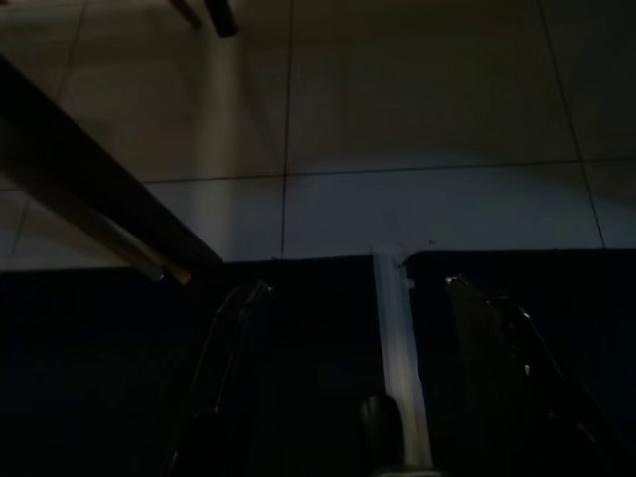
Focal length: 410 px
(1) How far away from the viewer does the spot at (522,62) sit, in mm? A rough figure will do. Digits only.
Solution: 847
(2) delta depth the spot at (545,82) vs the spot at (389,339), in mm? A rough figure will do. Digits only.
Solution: 187
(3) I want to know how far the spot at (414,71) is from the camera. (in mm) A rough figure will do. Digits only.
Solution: 858
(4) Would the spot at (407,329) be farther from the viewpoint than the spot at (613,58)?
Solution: no
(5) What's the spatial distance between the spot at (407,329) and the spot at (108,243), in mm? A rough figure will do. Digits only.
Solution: 495
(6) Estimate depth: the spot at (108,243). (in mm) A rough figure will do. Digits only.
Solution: 638
